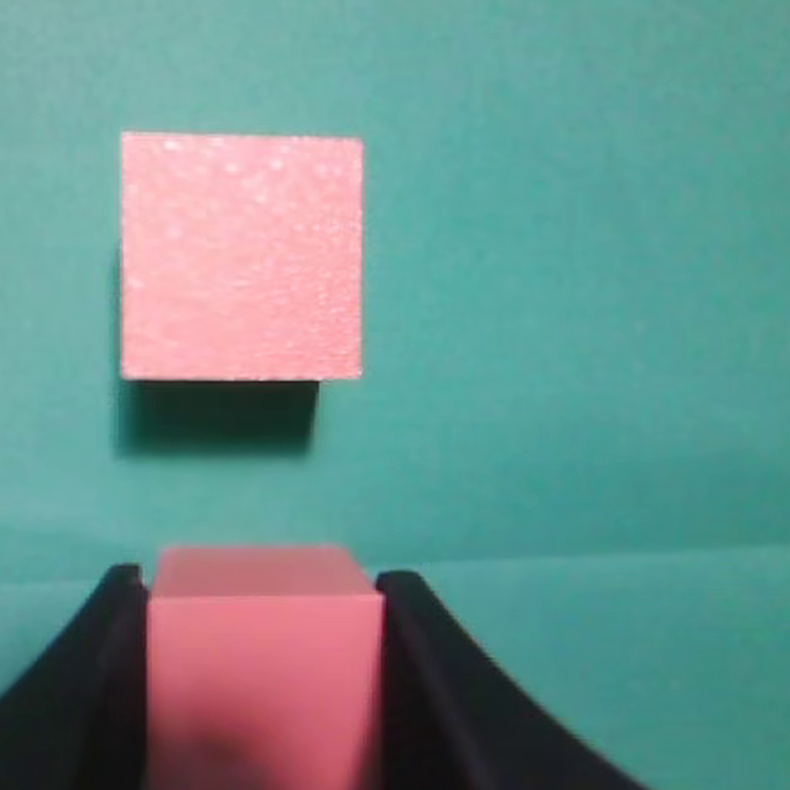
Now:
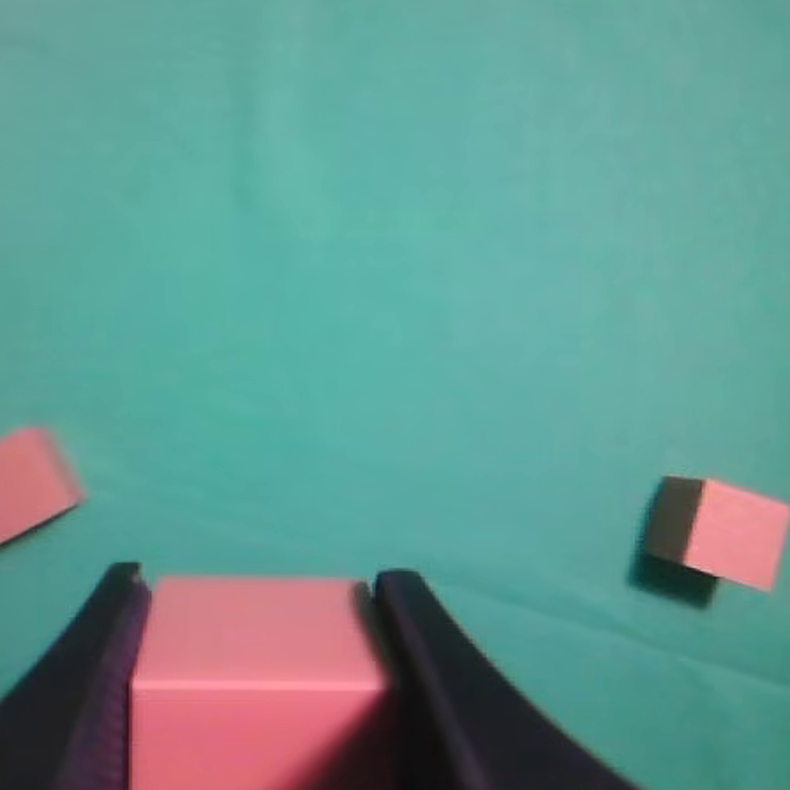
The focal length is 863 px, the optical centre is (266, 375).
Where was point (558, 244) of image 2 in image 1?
out of view
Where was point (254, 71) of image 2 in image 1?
out of view
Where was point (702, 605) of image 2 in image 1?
[304, 443]
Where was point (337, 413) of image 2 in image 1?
out of view
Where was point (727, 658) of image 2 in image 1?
[390, 538]
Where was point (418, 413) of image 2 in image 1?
out of view
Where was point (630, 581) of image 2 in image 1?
[130, 442]
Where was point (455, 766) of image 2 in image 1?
on the gripper
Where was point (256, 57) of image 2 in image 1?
out of view
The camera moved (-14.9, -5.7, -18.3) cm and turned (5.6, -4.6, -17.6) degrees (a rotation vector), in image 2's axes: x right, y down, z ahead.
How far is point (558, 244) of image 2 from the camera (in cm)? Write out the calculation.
In image 1: out of view, so can't triangulate
Depth by eye ≈ 32.6 cm
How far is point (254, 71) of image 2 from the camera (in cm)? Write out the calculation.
In image 1: out of view, so can't triangulate
Depth by eye ≈ 32.7 cm
